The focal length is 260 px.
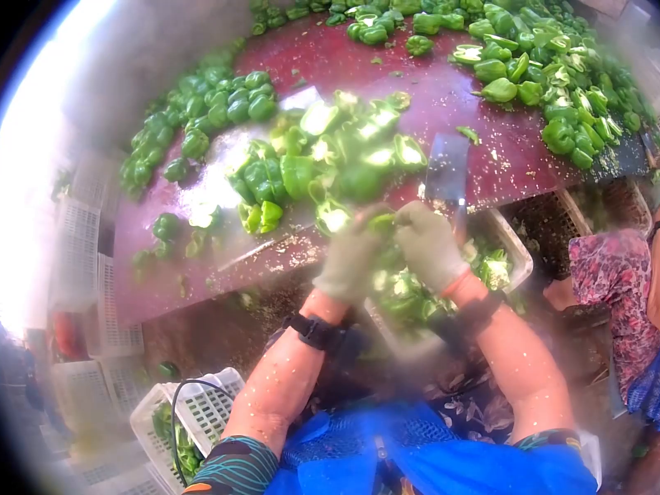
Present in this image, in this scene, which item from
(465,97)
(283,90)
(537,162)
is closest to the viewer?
(537,162)

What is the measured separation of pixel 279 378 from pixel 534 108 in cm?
80.5

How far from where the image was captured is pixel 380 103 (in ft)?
1.655

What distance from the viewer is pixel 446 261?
266 millimetres

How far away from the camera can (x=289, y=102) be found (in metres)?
0.631

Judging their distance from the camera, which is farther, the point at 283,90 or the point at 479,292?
the point at 283,90

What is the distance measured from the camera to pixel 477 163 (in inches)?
18.04

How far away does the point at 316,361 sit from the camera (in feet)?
0.977

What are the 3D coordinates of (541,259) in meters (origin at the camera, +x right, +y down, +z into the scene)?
(0.679, 0.026, 0.613)

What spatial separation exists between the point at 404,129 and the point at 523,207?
0.468 metres

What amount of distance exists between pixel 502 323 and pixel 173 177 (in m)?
0.851

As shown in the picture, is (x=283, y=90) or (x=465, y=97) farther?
(x=283, y=90)

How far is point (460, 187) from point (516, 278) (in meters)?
0.222

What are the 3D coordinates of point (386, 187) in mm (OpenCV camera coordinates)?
(114, -124, 507)

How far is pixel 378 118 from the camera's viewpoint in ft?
1.646

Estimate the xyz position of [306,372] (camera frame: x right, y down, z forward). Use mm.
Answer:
(-33, 154, 289)

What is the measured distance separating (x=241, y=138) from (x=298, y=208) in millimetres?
312

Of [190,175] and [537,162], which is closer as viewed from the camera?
[537,162]

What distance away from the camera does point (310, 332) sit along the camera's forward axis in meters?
0.287

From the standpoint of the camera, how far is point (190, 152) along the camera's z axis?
2.110 feet

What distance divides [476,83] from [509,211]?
427mm

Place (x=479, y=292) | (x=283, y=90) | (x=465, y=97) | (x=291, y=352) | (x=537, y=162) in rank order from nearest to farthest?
(x=479, y=292), (x=291, y=352), (x=537, y=162), (x=465, y=97), (x=283, y=90)

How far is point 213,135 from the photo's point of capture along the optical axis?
0.692m
